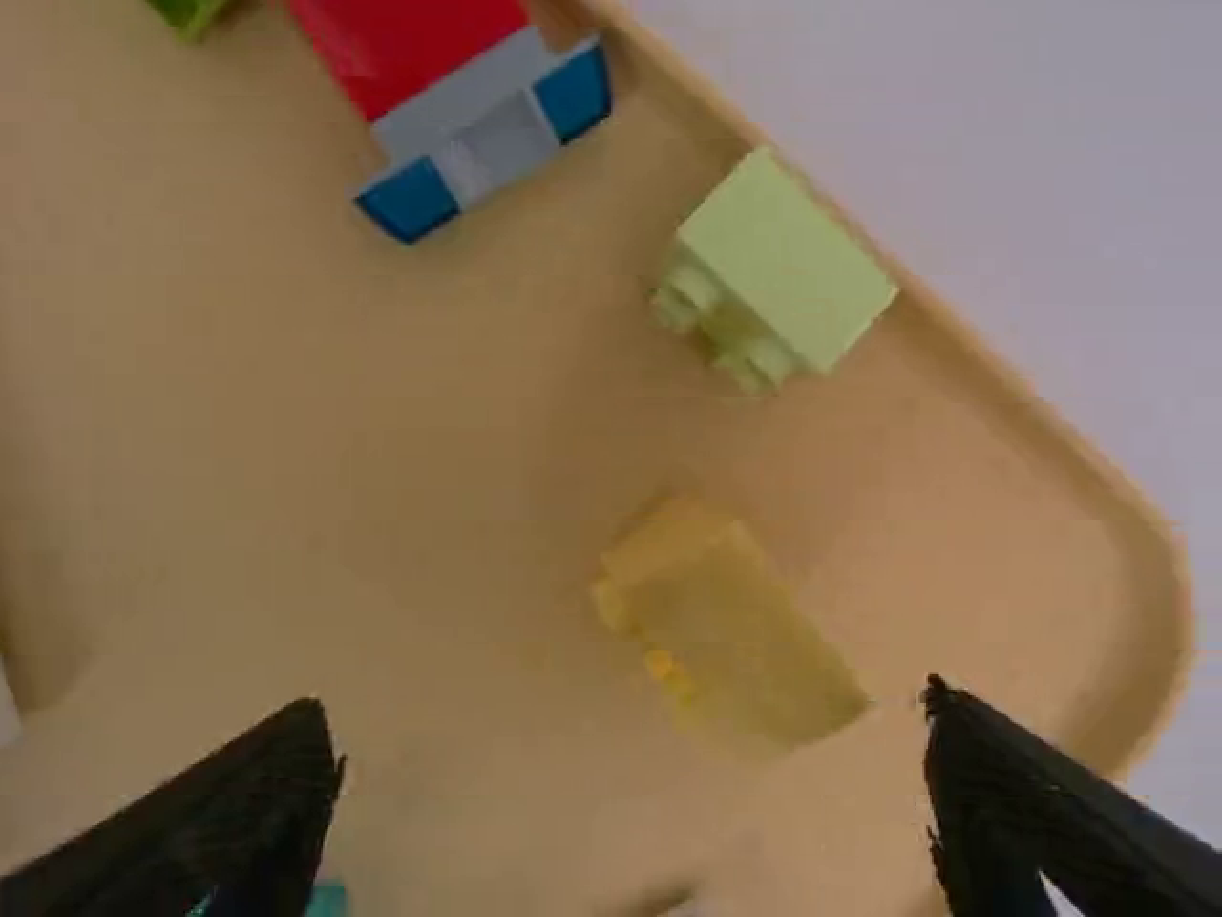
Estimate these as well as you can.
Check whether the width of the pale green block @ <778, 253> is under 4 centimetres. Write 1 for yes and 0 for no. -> 1
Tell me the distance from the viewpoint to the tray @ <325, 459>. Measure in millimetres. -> Roughly 140 millimetres from the viewpoint.
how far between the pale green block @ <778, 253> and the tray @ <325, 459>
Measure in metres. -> Best guess: 0.090 metres.
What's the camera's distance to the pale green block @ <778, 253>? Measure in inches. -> Around 4.5 inches.
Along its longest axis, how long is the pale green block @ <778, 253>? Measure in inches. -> I'd say 1.3 inches.
